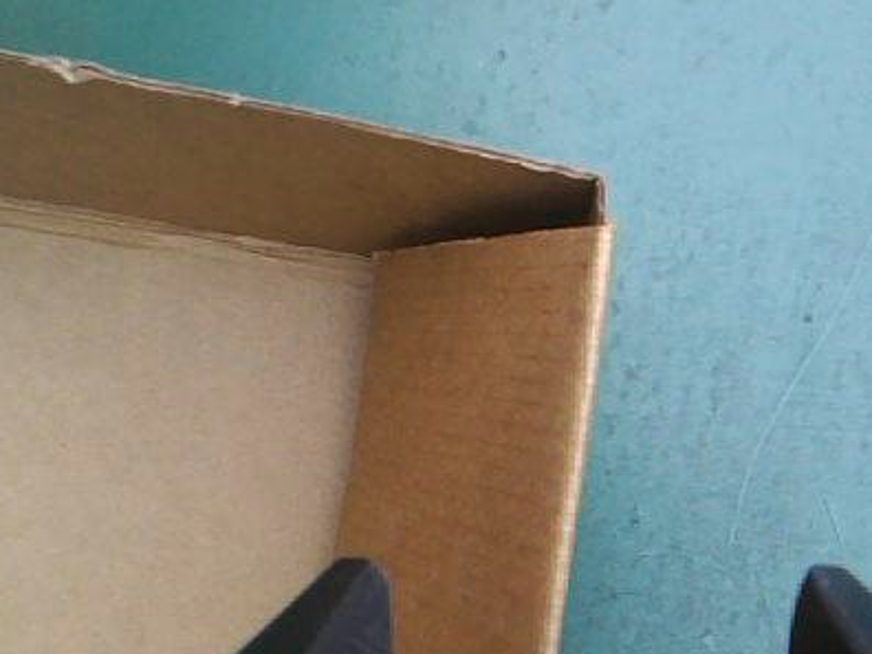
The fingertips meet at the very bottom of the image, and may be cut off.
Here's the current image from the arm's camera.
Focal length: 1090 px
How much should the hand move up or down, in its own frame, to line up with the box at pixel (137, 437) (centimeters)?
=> down by 4.8 centimeters
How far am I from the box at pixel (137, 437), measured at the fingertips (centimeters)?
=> 20.1 centimeters
